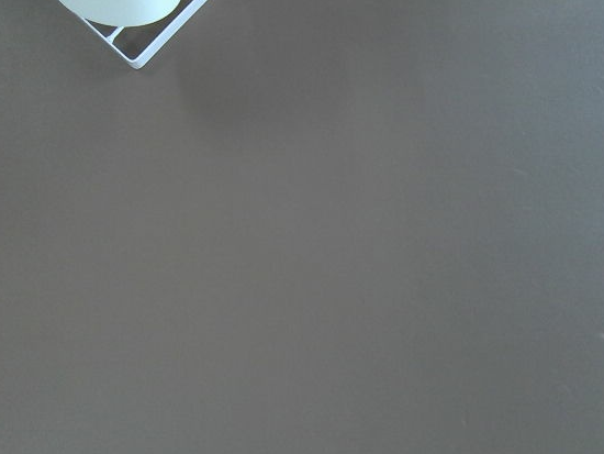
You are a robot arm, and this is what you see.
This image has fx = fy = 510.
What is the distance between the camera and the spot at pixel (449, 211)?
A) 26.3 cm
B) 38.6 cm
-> B) 38.6 cm
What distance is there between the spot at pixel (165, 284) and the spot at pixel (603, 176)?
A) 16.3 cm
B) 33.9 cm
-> B) 33.9 cm
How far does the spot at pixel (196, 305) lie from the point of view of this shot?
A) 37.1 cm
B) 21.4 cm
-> A) 37.1 cm
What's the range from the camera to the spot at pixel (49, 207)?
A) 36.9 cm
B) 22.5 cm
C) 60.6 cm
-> A) 36.9 cm
